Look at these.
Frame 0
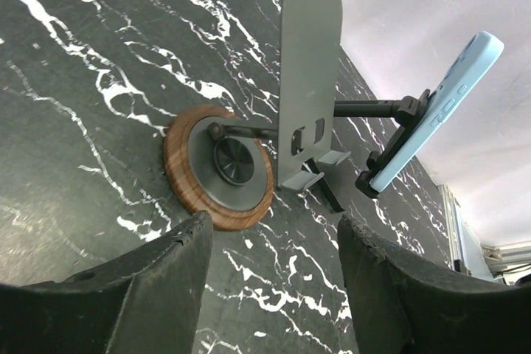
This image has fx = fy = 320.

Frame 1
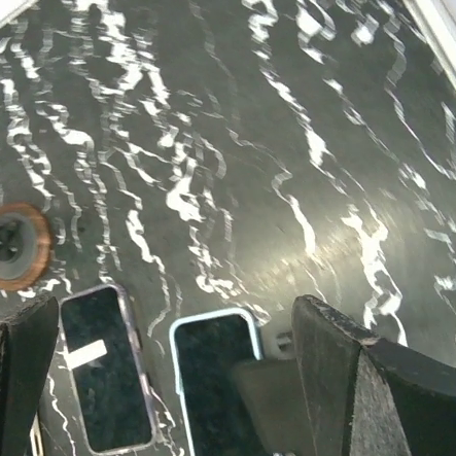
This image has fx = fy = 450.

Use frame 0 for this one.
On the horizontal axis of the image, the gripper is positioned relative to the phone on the left.
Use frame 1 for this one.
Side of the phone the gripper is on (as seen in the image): right
